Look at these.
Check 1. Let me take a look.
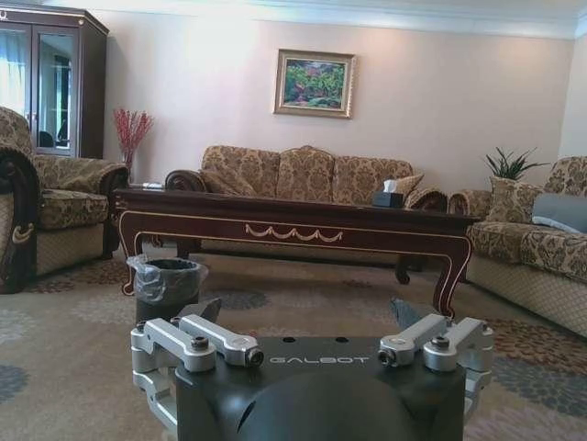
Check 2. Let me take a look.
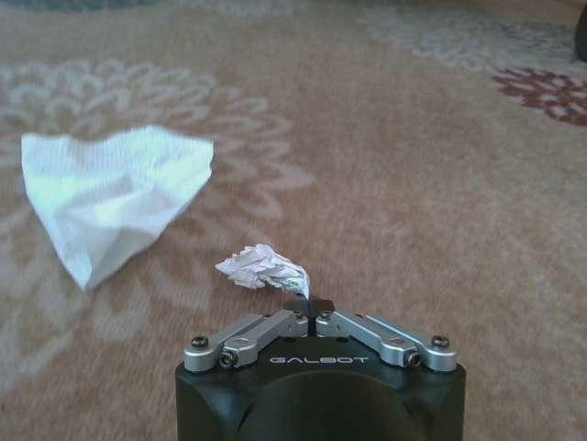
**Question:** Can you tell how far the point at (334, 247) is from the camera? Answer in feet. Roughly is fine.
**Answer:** About 1 ft

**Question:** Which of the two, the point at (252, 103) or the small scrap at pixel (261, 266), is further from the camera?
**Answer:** The point at (252, 103)

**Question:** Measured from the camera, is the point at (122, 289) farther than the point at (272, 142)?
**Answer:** No

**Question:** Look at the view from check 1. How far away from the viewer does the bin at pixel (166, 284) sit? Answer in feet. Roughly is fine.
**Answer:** About 4 ft

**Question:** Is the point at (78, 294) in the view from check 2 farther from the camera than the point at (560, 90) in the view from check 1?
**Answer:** No

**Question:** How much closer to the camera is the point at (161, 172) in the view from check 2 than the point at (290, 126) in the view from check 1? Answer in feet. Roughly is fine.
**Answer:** 11 ft

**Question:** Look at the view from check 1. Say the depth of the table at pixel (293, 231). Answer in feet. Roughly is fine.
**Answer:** About 6 ft

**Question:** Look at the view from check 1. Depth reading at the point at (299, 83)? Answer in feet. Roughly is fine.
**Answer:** About 12 ft

